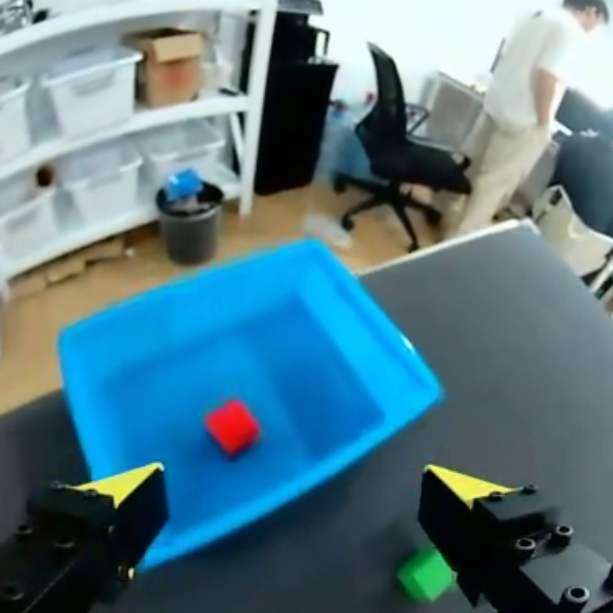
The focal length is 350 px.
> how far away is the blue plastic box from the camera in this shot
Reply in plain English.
Roughly 0.27 meters from the viewpoint.
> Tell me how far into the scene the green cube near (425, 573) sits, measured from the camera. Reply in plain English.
That's 0.20 meters.
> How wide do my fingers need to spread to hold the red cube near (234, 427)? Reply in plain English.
That'd be about 0.03 meters.
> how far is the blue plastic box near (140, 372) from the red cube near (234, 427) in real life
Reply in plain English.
It comes to 0.10 meters.
